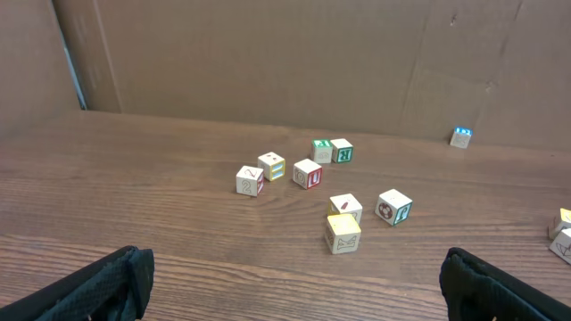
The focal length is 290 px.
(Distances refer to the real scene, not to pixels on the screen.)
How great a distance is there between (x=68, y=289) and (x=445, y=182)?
1.630 feet

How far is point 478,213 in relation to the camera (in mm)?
392

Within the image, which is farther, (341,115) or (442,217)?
(341,115)

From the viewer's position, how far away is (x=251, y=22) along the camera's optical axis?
21.95 inches

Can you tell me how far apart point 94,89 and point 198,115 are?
0.896ft

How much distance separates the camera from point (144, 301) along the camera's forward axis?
0.087m

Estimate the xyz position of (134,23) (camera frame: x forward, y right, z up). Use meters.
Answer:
(0.605, -0.320, 0.290)

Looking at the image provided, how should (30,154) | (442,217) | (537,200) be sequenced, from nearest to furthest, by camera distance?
(442,217), (537,200), (30,154)

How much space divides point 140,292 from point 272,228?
0.891 feet

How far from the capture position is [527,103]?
54.6 centimetres

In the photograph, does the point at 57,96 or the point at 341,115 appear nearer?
the point at 341,115

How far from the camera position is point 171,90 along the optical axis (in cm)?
66.4

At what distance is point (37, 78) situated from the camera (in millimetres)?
607

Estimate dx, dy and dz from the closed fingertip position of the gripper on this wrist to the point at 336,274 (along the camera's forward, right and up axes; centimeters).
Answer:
(20.2, 5.3, -8.2)

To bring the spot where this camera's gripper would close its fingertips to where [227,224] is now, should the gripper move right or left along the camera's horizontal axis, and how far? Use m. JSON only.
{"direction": "left", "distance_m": 0.072}

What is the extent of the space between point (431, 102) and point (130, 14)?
2.098ft

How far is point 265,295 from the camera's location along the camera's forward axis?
27.2 centimetres

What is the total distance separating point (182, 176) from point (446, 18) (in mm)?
518

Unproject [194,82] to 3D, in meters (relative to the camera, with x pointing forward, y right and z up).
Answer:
(0.642, -0.203, 0.175)

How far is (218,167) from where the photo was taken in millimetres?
471

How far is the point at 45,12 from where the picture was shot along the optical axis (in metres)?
0.606

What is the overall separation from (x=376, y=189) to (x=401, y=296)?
180 millimetres

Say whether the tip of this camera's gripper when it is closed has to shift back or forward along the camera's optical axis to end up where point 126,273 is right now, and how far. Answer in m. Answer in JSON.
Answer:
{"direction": "back", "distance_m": 0.018}

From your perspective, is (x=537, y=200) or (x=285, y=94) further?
(x=285, y=94)

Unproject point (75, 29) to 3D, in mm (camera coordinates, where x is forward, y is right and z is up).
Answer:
(636, -468, 292)

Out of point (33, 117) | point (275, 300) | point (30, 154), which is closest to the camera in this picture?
point (275, 300)

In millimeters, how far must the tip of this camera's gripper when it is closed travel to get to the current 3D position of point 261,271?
218
